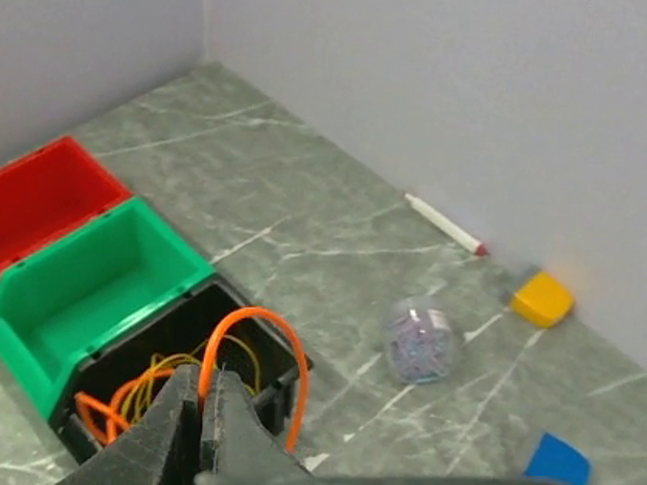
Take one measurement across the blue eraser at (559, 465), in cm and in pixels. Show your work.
Physical size ~ 4.6 cm
Endpoints: (533, 452), (589, 481)
Size in pixels = sqrt((589 - 533)**2 + (481 - 452)**2) = 63 px
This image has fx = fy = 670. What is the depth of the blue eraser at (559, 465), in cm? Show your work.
Depth = focal length * physical size / size in pixels = 670 * 4.6 / 63 = 48.9 cm
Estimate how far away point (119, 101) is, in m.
0.867
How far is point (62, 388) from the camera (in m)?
0.524
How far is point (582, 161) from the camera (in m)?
0.546
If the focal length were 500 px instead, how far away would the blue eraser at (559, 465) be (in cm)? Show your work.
Depth = focal length * physical size / size in pixels = 500 * 4.6 / 63 = 36.5 cm
